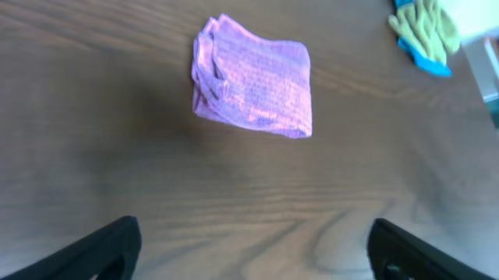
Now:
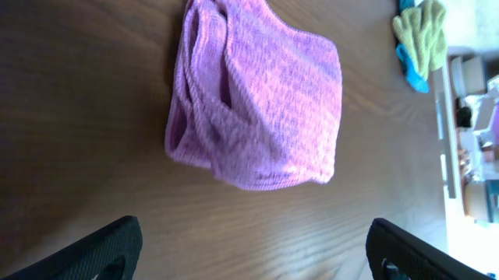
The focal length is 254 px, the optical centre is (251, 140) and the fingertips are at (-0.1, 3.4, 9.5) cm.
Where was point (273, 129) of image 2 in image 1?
[248, 91]
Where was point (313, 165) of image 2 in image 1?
[282, 112]
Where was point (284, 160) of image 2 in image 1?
[256, 107]
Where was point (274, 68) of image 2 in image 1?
[245, 59]
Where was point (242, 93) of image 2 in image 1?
[222, 71]
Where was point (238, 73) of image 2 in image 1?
[219, 62]
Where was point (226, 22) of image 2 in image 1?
[213, 41]
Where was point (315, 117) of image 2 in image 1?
[280, 85]
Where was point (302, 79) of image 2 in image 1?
[267, 64]
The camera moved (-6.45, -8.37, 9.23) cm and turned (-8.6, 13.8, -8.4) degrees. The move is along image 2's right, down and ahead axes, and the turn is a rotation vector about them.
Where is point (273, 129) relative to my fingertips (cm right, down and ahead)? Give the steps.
Match in image 1: (248, 91)
Lens distortion: small
With the camera's turn undone = (248, 91) rotated by (8.6, -13.8, 8.4) degrees = (195, 43)
Parallax in y = 43 - 129 = -86 px
Pixels from centre = 43 - 140 = -97 px
Depth = (focal length * move down - pixels from centre * move ahead) / parallax = (254 * (-8.37) - (-97) * 9.23) / (-86) = (-2125.98 - (-895.31)) / (-86) = -1230.67 / (-86) = 14.3 cm
Right of the camera = (x - centre x) * depth / focal length = (273 - 251) * 14.3 / 254 = 1.2 cm
Down from the camera = (y - centre y) * depth / focal length = (129 - 140) * 14.3 / 254 = -0.6 cm
From the fingertips = (right, down, depth) - fingertips = (1.2, -0.6, 14.3) - (-0.1, 3.4, 9.5) = (1.3, -4.0, 4.8) cm
Between the fingers? no
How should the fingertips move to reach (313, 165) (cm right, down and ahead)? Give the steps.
Match in image 1: (282, 112)
Lens distortion: small
With the camera's turn undone = (282, 112) rotated by (8.6, -13.8, 8.4) degrees = (227, 73)
Parallax in y = 73 - 165 = -92 px
Pixels from centre = 73 - 140 = -67 px
Depth = (focal length * move down - pixels from centre * move ahead) / parallax = (254 * (-8.37) - (-67) * 9.23) / (-92) = (-2125.98 - (-618.41)) / (-92) = -1507.57 / (-92) = 16.4 cm
Right of the camera = (x - centre x) * depth / focal length = (313 - 251) * 16.4 / 254 = 4.0 cm
Down from the camera = (y - centre y) * depth / focal length = (165 - 140) * 16.4 / 254 = 1.6 cm
From the fingertips = (right, down, depth) - fingertips = (4.0, 1.6, 16.4) - (-0.1, 3.4, 9.5) = (4.1, -1.8, 6.9) cm
Between the fingers? no
